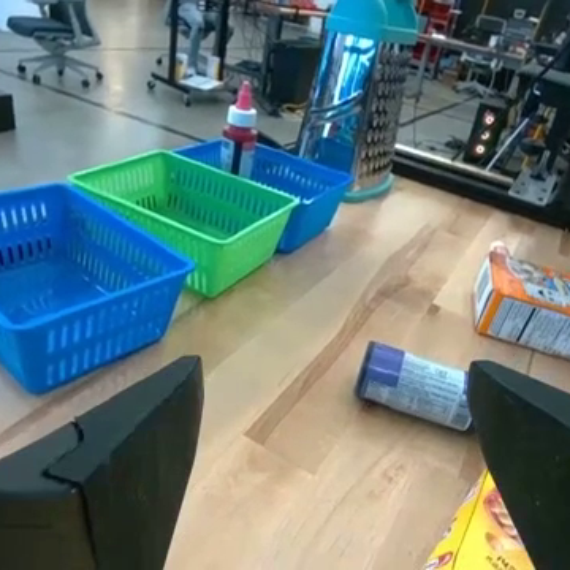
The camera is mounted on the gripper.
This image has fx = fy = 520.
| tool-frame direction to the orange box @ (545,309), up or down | down |
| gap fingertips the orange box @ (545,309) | 38.2 centimeters |
